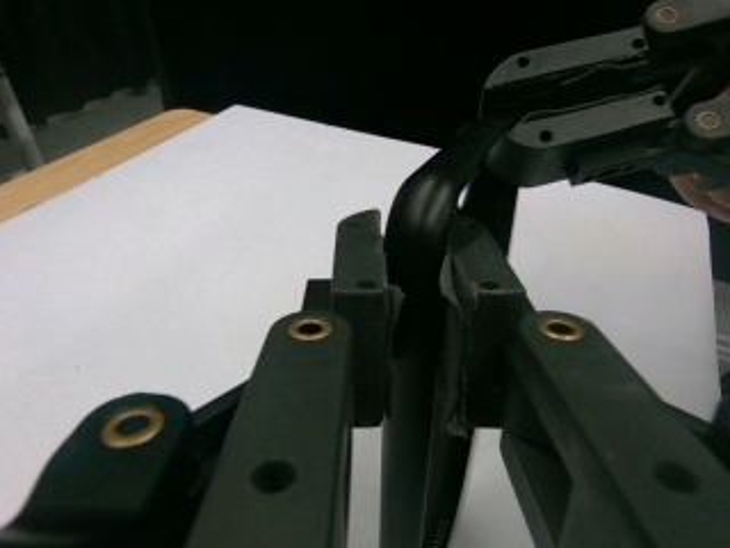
distance from camera to the spot at (445, 199)?
[A] 46 millimeters
[B] 100 millimeters
[C] 22 millimeters
[D] 10 millimeters
B
What depth does the camera see the spot at (206, 208) at?
[A] 738 millimeters
[B] 414 millimeters
[C] 1316 millimeters
B
Estimate, in the real 3D scene, the distance from the spot at (106, 174) to the spot at (226, 62).
[A] 1115 millimeters
[B] 511 millimeters
A
